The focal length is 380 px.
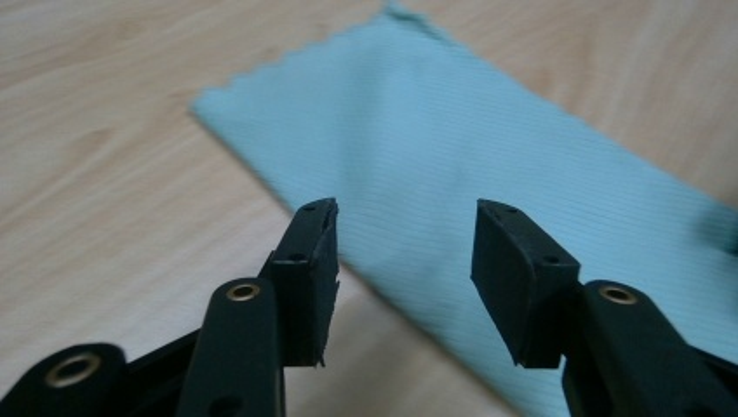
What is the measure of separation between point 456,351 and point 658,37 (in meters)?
0.223

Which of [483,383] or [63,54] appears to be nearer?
[483,383]

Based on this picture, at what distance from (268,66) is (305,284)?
14.3cm

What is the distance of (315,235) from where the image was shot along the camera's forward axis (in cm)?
8.1

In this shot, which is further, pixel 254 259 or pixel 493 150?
pixel 493 150

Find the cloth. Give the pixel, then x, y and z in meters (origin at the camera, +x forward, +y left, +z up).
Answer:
(453,174), at (0.154, -0.034, 0.014)

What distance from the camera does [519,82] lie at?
7.39 inches

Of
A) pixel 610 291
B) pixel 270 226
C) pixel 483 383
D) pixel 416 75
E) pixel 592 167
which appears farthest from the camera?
pixel 416 75

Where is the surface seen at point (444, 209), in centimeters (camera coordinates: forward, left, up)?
(14.5, -2.9, 0.0)

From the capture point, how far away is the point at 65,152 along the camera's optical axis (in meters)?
0.150

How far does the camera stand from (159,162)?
0.492 ft

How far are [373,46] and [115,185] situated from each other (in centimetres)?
13.5

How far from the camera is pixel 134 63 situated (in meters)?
0.179

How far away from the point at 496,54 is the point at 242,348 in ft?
0.642

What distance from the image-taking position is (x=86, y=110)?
6.37 inches

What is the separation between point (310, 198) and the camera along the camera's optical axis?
0.476 ft

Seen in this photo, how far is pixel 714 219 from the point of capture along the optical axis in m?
0.151

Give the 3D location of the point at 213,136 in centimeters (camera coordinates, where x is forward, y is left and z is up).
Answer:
(15.8, 6.6, 3.1)
